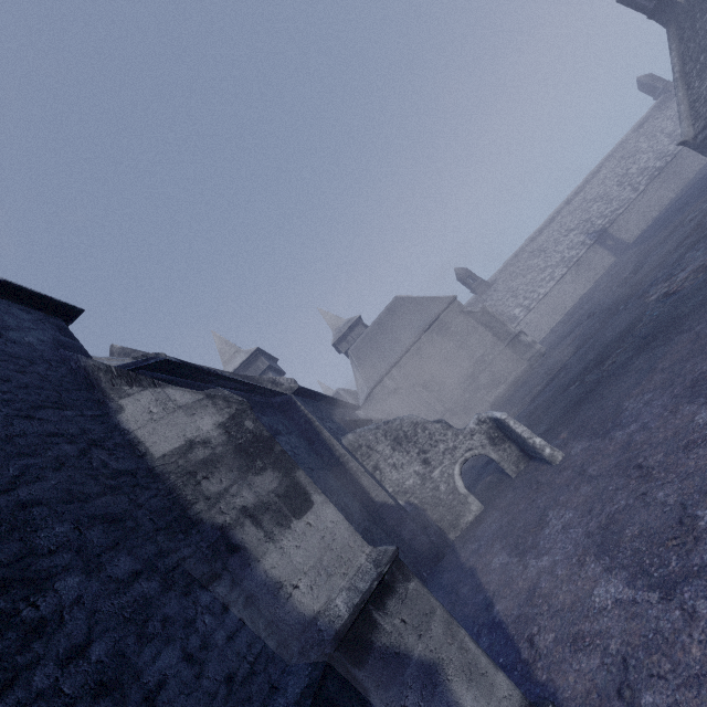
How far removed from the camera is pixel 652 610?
12.5ft

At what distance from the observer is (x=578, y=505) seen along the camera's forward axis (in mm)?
6625

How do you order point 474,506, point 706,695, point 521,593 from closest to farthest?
point 706,695, point 521,593, point 474,506

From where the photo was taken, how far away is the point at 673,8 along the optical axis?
68.4 ft

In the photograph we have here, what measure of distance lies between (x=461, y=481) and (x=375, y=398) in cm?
1781

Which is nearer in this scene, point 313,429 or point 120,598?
point 120,598

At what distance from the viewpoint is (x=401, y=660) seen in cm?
332

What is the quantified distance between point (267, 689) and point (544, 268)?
4486cm

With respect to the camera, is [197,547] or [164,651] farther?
[197,547]

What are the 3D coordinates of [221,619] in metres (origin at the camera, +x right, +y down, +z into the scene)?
(-1.05, 2.11, 2.81)

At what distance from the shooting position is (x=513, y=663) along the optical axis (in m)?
4.90

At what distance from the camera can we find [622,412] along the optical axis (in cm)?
809

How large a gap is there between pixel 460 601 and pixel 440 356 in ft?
69.2

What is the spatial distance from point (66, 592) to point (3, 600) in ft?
1.03

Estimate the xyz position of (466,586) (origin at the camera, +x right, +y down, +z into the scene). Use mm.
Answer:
(2510, 5155, 7836)

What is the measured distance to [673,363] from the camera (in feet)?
25.8

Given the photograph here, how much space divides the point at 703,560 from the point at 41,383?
278 inches

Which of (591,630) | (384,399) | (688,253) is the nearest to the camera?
(591,630)

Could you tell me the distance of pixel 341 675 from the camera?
2943 mm

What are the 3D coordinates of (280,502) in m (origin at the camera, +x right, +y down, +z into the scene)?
(-0.83, 1.68, 3.99)

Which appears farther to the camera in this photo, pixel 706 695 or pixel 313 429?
pixel 313 429

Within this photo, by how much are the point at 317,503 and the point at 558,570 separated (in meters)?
4.31

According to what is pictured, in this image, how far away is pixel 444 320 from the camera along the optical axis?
27625mm
